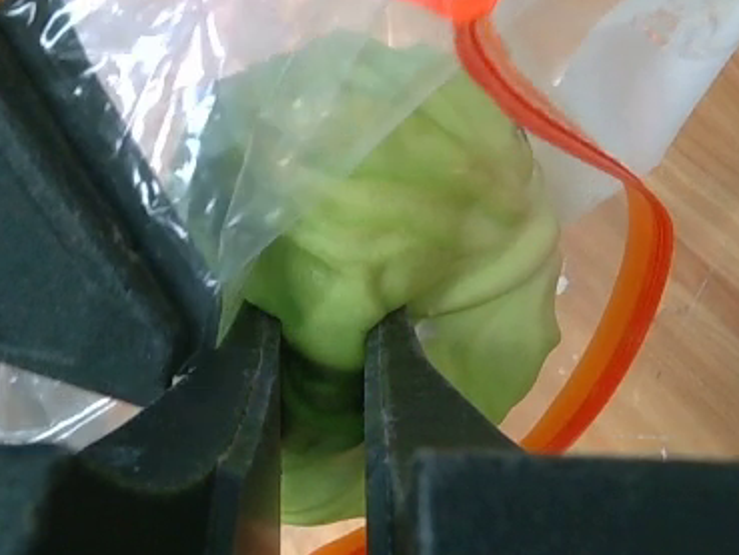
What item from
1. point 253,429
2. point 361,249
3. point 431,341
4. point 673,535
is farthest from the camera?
point 431,341

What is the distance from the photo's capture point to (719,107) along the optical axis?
318mm

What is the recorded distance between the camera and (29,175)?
93 mm

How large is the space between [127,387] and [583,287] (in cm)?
24.8

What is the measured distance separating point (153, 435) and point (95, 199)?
0.032 metres

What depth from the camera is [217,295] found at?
0.106m

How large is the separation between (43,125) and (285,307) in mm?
47

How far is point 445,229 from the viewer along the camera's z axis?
132 mm

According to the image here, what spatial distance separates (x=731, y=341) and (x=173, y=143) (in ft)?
0.812

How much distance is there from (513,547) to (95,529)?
25 millimetres

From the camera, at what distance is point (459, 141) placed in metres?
0.133

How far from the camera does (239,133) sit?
10.2 cm

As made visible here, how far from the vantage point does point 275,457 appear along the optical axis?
103mm

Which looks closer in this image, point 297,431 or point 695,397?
point 297,431

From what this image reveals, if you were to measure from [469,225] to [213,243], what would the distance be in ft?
0.167

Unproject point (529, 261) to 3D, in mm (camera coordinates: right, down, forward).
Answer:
(30, -3, 147)

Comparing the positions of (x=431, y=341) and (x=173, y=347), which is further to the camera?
(x=431, y=341)

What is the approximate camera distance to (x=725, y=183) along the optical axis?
0.307 meters

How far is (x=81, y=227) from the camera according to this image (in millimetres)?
95

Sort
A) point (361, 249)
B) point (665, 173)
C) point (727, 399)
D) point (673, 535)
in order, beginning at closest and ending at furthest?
point (673, 535) < point (361, 249) < point (727, 399) < point (665, 173)

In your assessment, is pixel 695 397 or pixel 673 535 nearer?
pixel 673 535

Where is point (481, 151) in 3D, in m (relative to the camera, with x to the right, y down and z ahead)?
(0.020, -0.022, 0.137)

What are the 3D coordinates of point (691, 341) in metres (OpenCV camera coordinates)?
(0.120, 0.023, 0.293)
